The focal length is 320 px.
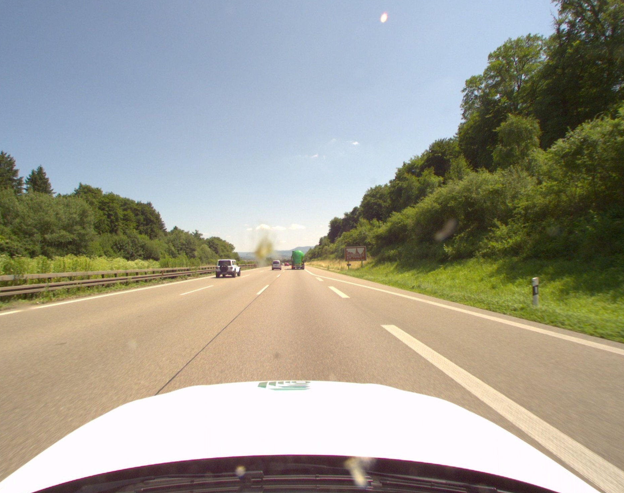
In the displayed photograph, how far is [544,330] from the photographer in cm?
726

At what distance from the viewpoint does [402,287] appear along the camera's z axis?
18.8 m

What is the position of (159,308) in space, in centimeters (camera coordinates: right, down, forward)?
(-524, 210, 1048)

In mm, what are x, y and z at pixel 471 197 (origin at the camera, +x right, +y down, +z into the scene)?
(11474, -3508, 25328)

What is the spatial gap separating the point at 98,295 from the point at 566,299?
18.8 meters

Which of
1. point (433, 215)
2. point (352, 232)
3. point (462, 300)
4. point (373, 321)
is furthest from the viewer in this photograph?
point (352, 232)

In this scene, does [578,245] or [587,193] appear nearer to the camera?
[578,245]

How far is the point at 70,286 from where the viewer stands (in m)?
13.8

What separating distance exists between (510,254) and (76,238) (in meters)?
60.9

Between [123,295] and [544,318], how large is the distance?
15974 mm

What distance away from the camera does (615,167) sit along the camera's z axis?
47.5ft

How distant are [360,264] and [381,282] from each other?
85.7 feet

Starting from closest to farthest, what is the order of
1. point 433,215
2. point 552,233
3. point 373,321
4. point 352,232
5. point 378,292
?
point 373,321 → point 378,292 → point 552,233 → point 433,215 → point 352,232

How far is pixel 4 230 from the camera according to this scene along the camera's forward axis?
41.6 meters

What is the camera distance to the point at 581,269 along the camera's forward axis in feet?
42.8

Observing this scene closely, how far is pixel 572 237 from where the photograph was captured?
1506cm

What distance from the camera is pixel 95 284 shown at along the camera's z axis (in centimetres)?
1574

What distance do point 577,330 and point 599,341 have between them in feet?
3.07

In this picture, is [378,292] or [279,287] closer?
[378,292]

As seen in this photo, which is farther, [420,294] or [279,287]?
[279,287]

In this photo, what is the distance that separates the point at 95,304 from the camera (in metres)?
11.5

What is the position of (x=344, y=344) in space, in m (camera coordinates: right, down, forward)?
(0.54, 1.76, 5.85)

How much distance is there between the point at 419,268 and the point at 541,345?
71.1 ft
